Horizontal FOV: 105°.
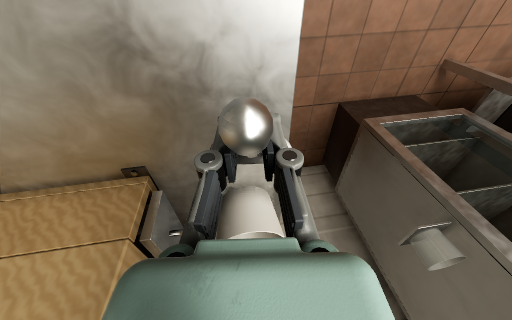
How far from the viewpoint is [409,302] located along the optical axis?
92.7 cm

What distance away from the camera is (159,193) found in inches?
13.98

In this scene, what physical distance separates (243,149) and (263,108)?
16 mm

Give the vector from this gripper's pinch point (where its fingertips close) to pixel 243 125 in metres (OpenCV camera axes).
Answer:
(0.000, 0.003, -0.069)

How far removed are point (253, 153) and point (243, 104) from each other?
0.079ft

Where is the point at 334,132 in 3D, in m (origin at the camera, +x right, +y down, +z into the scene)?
(0.580, -0.203, 1.460)

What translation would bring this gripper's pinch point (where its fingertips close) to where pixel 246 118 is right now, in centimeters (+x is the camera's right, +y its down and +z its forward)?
(0.1, 0.0, -6.9)

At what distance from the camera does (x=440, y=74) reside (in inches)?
52.22

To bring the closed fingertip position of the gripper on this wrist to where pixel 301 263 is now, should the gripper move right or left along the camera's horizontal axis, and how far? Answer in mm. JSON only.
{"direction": "right", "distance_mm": 16}

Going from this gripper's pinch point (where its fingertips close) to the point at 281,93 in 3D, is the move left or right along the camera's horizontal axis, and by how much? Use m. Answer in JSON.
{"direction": "right", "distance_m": 0.042}

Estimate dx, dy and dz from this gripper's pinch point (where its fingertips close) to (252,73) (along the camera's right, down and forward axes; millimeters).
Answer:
(0, -103, 133)

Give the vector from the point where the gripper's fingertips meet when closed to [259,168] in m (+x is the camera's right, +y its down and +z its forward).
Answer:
(0.011, 0.031, 0.262)

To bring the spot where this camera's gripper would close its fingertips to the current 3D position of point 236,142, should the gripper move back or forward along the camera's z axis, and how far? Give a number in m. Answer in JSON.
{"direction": "back", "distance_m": 0.067}

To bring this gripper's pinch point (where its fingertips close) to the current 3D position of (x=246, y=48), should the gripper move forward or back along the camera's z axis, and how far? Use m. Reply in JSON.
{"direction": "forward", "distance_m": 0.111}

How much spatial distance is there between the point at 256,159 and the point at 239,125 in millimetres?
87

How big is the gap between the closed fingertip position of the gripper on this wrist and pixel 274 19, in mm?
179

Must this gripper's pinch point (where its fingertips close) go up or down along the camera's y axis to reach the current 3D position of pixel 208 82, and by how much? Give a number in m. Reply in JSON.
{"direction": "up", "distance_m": 0.091}

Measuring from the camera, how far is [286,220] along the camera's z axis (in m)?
0.091

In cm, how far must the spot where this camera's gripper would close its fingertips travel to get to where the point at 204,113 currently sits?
18.6

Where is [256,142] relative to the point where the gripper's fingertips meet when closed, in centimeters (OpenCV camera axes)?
(0.4, 0.8, -6.6)
